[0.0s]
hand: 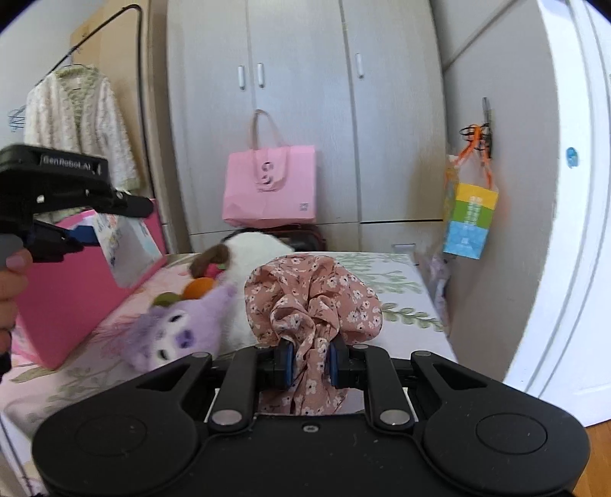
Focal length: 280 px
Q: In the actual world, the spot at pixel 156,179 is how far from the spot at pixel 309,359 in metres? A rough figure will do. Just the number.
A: 1.30
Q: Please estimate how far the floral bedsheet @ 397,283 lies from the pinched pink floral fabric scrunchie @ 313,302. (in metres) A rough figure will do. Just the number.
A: 0.22
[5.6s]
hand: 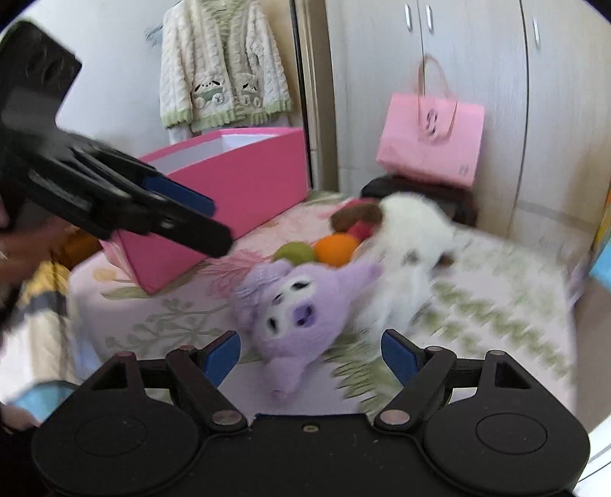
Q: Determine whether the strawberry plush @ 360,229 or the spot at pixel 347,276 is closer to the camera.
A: spot at pixel 347,276
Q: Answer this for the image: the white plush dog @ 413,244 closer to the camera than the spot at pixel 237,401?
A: No
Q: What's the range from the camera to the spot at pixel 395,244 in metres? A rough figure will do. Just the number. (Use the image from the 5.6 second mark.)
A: 0.23
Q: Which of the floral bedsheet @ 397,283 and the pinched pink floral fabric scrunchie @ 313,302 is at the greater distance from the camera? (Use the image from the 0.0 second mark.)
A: floral bedsheet
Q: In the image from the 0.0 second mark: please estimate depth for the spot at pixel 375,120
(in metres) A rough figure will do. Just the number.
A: 0.87
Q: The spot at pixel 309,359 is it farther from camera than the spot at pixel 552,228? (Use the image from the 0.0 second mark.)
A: No
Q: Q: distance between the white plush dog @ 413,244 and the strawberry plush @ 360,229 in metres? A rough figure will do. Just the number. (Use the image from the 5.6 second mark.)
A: 0.05
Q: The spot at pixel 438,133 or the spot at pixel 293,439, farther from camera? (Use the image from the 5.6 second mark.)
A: spot at pixel 438,133
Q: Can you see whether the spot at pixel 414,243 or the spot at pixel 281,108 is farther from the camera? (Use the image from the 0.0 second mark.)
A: spot at pixel 414,243
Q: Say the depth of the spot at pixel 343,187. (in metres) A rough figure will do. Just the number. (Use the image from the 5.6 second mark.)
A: 1.12
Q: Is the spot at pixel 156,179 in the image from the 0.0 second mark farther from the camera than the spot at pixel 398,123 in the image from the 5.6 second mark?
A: Yes
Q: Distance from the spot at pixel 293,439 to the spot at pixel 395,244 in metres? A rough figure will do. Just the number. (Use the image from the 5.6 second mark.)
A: 0.20
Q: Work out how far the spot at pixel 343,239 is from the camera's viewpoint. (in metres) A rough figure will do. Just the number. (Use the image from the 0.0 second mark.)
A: 1.07
